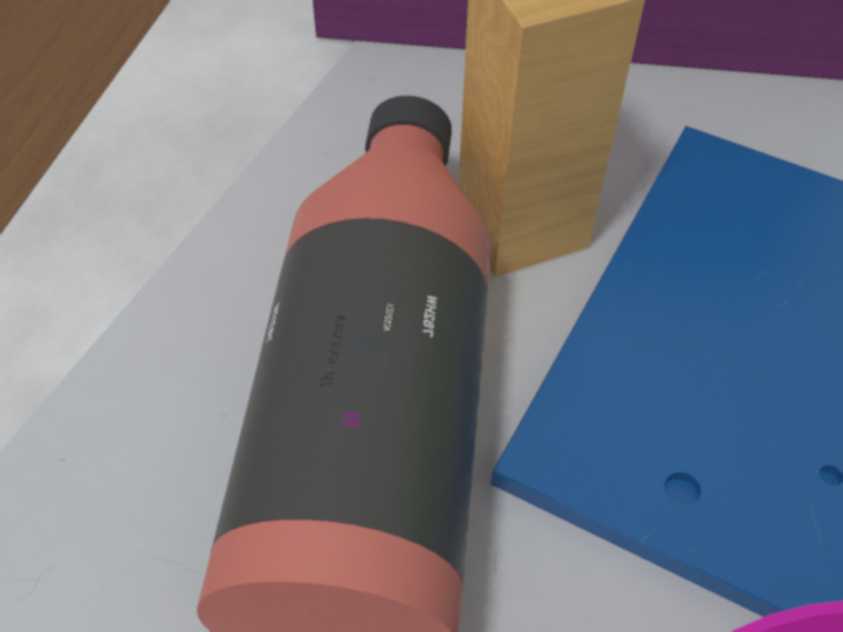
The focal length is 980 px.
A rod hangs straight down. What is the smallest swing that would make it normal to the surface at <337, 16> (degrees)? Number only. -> 90
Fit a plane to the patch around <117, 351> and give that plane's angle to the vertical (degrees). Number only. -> 90
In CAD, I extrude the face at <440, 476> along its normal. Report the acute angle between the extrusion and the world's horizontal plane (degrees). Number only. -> 42
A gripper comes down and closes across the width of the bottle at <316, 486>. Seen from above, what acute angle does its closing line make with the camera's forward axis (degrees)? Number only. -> 84
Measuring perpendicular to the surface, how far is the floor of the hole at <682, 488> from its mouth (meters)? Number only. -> 0.005
